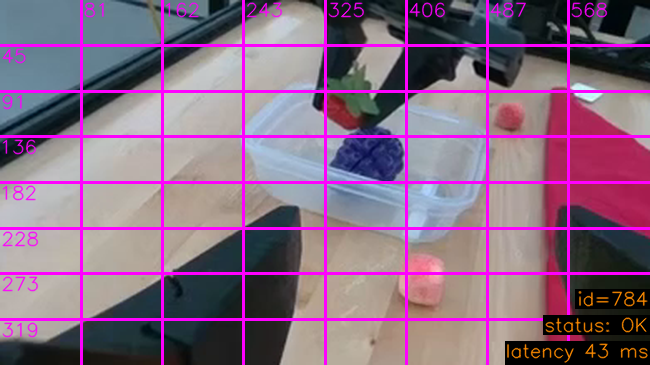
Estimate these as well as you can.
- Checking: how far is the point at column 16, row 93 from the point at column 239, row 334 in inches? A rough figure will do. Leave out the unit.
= 98
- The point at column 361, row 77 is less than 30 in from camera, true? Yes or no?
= Yes.
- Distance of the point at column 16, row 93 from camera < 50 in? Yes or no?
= No.
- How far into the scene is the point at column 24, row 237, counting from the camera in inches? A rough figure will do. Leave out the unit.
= 14
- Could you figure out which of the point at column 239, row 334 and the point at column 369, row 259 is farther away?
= point at column 369, row 259
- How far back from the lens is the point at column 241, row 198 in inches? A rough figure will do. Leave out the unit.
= 16
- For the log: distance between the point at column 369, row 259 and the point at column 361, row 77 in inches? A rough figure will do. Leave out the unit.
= 5
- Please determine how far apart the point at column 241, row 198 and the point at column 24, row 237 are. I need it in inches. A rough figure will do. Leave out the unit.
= 5
